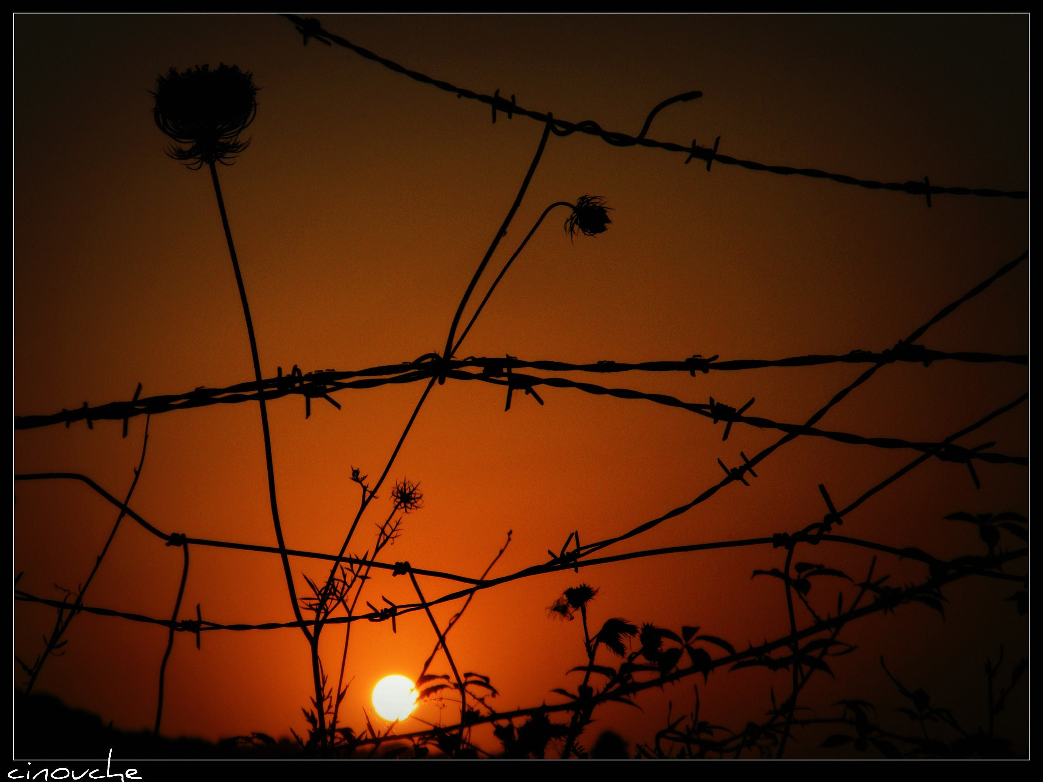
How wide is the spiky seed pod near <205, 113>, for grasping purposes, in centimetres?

Probably around 5.9 cm.

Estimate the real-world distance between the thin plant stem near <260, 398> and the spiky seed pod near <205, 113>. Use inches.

Around 7.5 in.

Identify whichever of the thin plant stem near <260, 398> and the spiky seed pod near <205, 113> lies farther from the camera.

The spiky seed pod, I'd say.

